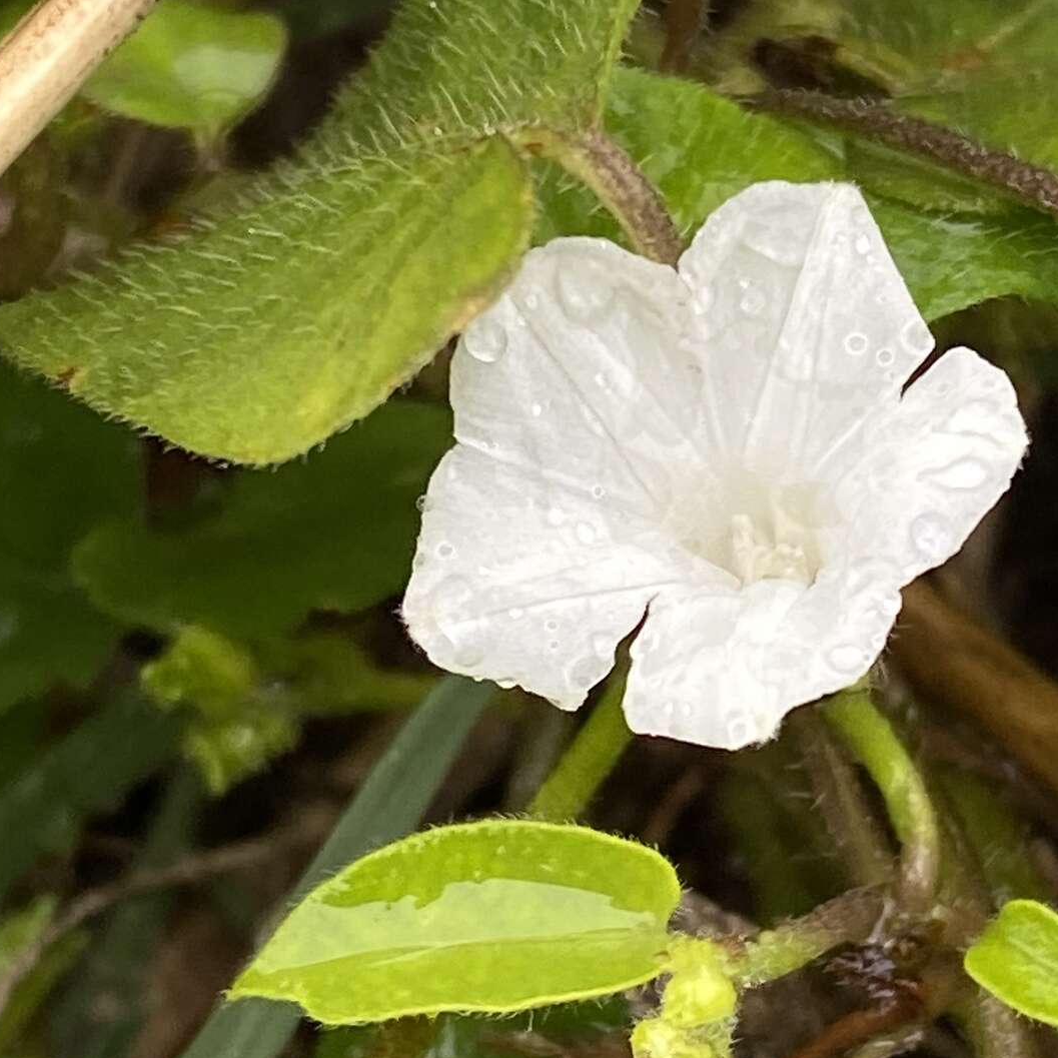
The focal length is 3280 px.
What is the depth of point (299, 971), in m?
0.103
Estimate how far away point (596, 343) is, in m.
0.113
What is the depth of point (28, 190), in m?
0.131
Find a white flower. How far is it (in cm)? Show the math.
Position in the image: (706, 470)
Endpoints: (410, 631), (970, 353)
Size in the image = √((970 − 410)² + (631 − 353)²) = 625 px
Real size ≈ 2.1 cm
Distance = focal length × real size / size in the image = 3280 × 2.1 / 625 = 11.0 cm
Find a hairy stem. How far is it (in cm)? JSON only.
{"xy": [894, 790], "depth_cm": 11.5}
